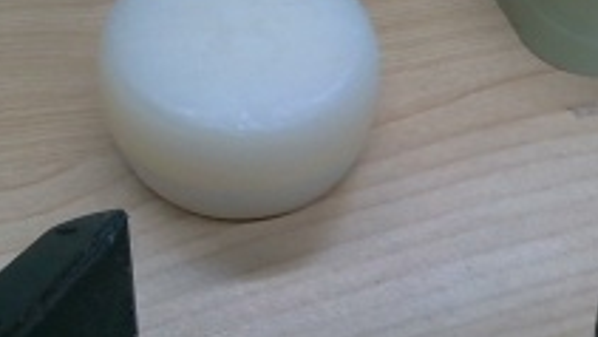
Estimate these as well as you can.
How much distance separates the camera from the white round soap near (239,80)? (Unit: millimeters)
about 133 mm
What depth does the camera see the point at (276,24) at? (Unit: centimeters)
about 14.3 cm
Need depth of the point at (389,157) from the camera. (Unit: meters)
about 0.168 m
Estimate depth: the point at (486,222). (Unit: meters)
about 0.157 m
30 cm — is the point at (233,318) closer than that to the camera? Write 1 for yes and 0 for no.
1
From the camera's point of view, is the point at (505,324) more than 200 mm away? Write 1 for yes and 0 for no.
0
